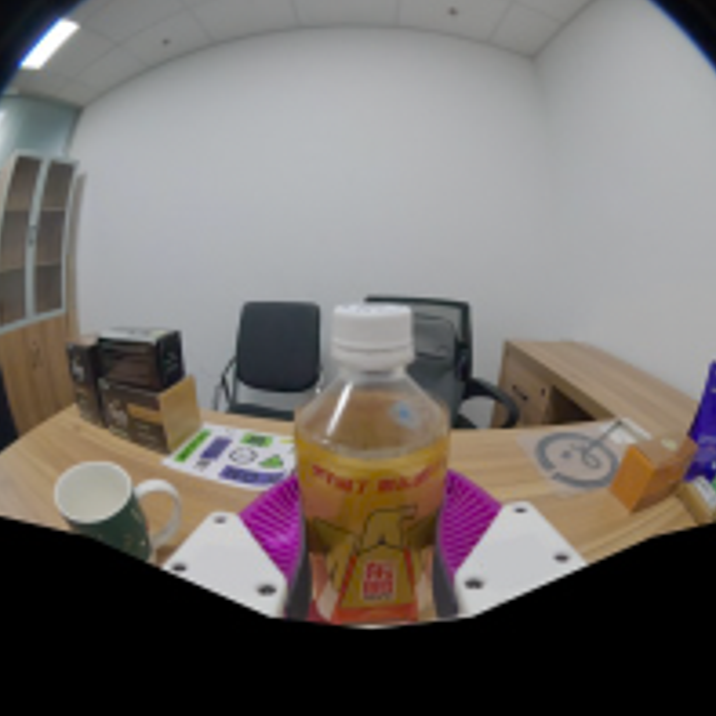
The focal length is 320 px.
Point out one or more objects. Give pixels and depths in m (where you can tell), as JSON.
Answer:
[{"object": "wooden table", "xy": [510, 467], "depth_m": 0.405}, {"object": "black box", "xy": [136, 376], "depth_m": 0.359}, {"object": "shelf", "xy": [30, 281]}, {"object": "green-and-white mug", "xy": [103, 507]}, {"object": "clear plastic bottle", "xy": [372, 445]}, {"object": "purple box", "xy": [714, 423]}]

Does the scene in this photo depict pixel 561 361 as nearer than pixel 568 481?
No

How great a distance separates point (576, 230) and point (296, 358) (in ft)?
4.894

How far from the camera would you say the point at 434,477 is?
0.095m

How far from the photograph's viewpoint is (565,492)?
32.9 cm

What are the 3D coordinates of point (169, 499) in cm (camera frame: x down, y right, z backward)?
(17.2, -22.7, -30.1)

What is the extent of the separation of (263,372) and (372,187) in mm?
976

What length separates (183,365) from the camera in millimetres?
426

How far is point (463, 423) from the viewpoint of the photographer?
1.153 metres

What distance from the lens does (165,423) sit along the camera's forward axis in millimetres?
373

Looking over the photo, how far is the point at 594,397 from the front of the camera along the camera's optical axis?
0.618 metres

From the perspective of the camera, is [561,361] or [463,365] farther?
[463,365]

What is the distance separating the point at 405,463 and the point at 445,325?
42.15 inches

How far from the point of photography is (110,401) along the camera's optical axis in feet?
1.214

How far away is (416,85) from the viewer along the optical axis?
45.57 inches

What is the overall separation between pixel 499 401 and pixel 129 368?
106.5 cm

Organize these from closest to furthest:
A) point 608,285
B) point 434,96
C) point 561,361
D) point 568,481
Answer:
1. point 568,481
2. point 561,361
3. point 608,285
4. point 434,96

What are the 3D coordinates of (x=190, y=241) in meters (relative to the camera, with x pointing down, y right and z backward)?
(-0.593, -0.885, -1.415)
